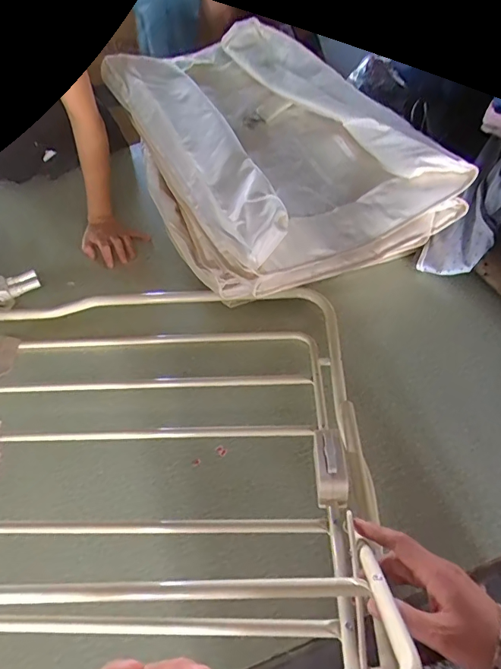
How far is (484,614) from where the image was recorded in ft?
1.137

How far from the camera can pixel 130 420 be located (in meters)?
0.732

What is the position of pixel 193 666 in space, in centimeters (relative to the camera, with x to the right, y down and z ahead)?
(-3.2, 18.4, 25.0)

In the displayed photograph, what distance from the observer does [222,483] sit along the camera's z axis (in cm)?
64.8

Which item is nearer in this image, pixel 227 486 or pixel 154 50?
pixel 227 486

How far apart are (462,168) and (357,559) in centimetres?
56.1

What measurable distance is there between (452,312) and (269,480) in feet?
1.470

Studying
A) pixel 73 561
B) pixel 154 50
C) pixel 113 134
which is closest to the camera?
pixel 73 561

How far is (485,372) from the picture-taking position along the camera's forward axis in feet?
2.289

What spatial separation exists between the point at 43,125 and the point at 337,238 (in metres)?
0.775

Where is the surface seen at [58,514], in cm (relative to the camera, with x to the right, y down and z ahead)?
(-27.2, 25.3, 63.6)

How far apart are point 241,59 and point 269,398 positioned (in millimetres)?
785

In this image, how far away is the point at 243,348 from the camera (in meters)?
0.782

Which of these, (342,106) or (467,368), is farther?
(342,106)

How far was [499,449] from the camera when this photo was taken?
626mm

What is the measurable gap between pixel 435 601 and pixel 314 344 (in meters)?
0.447

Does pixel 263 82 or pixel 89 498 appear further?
pixel 263 82

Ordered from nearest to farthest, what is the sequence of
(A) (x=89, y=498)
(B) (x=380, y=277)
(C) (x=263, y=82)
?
1. (A) (x=89, y=498)
2. (B) (x=380, y=277)
3. (C) (x=263, y=82)

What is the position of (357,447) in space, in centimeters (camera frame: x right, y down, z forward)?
(14.0, 14.8, 59.1)

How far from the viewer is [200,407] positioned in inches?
28.33

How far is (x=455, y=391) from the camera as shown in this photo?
68.2 cm

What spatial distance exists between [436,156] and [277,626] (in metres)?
0.646

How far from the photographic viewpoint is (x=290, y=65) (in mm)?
1000
